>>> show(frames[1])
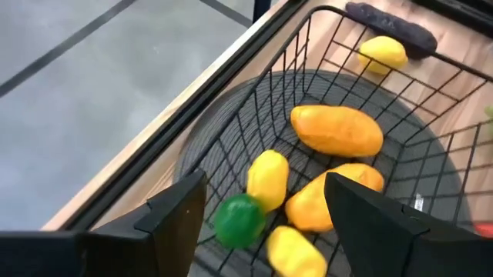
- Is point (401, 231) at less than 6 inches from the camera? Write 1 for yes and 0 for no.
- 1
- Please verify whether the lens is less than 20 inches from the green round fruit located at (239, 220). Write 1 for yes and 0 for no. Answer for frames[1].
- 1
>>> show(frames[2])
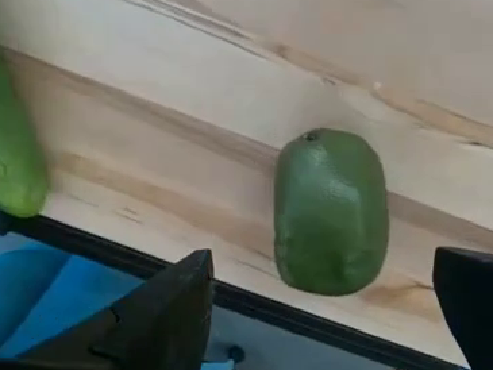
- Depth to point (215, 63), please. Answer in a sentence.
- Relative to the camera, point (215, 63) sits at a depth of 7.0 inches.
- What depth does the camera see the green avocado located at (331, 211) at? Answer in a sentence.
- The z-distance from the camera to the green avocado located at (331, 211) is 5.9 inches.
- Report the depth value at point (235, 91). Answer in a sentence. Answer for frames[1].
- From the lens, point (235, 91) is about 14.3 inches away.
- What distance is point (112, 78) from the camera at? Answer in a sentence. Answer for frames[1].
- The camera depth at point (112, 78) is 53.7 inches.
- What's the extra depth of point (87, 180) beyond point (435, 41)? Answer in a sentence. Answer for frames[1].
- The difference in camera distance, point (87, 180) minus point (435, 41), is 30.0 inches.
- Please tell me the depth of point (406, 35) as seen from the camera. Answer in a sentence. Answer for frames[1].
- The camera's distance to point (406, 35) comes out to 15.4 inches.
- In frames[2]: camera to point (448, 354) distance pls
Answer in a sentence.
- In camera coordinates, point (448, 354) has a depth of 9.4 inches.
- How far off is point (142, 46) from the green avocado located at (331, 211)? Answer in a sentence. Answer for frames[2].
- A straight line from the green avocado located at (331, 211) to point (142, 46) would be 4.0 inches long.
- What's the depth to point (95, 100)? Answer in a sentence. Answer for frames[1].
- The depth of point (95, 100) is 51.4 inches.
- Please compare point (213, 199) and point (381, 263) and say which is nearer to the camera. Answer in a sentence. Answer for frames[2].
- Depth-wise, of point (213, 199) and point (381, 263), the nearer is point (381, 263).
